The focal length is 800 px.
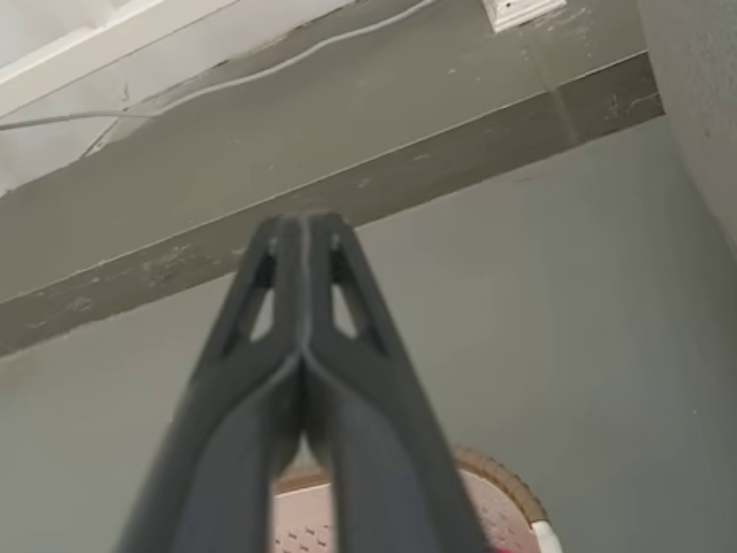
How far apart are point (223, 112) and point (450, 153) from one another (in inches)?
12.79

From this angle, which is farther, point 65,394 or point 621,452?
point 65,394

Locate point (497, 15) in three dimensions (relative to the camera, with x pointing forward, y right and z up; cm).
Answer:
(76.9, 12.7, 25.6)

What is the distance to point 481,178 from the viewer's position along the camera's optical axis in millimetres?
751

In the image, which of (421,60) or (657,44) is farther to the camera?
(421,60)

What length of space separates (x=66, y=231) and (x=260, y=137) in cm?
26.7

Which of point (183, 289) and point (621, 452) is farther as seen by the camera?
point (183, 289)

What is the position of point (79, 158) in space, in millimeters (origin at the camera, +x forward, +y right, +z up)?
(1018, -389, 156)

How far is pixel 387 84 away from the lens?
2.624 feet

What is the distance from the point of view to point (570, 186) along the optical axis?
704 millimetres

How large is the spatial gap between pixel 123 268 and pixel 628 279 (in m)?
0.495

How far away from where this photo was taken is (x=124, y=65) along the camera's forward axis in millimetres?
1021

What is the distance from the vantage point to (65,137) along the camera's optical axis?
1.040 meters

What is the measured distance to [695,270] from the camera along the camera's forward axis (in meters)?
0.603

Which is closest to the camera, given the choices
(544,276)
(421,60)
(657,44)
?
(657,44)

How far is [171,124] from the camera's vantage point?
957 millimetres

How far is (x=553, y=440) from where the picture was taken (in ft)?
1.864

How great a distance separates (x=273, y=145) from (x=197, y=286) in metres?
0.171

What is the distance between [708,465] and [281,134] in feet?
1.653

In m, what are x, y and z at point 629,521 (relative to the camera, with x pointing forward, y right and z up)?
(0.515, 0.154, -0.145)

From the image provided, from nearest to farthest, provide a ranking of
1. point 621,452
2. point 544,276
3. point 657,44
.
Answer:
point 657,44 < point 621,452 < point 544,276

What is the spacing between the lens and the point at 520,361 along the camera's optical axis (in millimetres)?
619

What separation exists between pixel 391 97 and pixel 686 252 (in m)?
0.311
